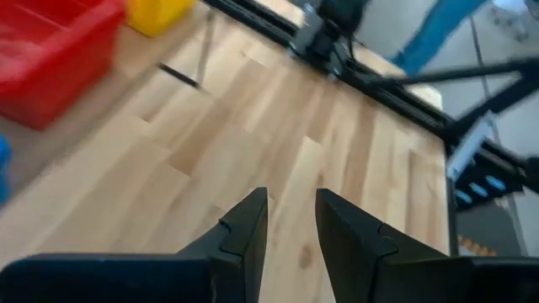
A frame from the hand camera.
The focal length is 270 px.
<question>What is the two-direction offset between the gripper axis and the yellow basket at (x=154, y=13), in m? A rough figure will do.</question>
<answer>left: 0.13 m, then up: 0.09 m</answer>
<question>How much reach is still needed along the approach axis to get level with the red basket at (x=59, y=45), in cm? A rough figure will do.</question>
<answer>8 cm</answer>
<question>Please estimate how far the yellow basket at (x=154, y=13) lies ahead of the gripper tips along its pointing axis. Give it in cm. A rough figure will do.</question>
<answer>20 cm</answer>
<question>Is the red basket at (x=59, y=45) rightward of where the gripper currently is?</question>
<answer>no</answer>
